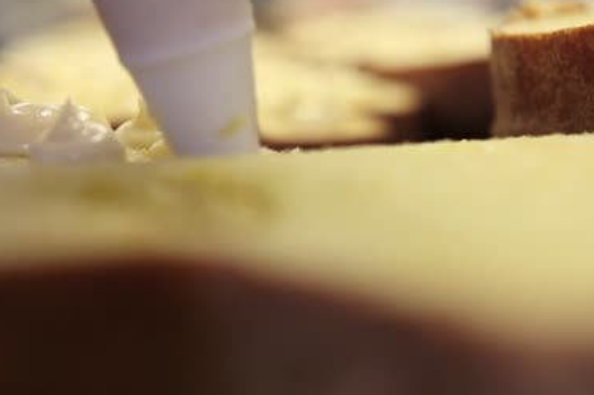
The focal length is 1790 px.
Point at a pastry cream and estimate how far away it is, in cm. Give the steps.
Pixel: (78, 139)
Endpoints: (32, 144), (117, 139)
Size in the image = √((117 - 32)² + (144 - 139)²) = 85 px
Real size ≈ 2.0 cm
Depth = focal length × real size / size in the image = 1790 × 2.0 / 85 = 42.1 cm
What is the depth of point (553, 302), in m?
0.360
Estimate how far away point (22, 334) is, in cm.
35.3
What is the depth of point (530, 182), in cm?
39.0
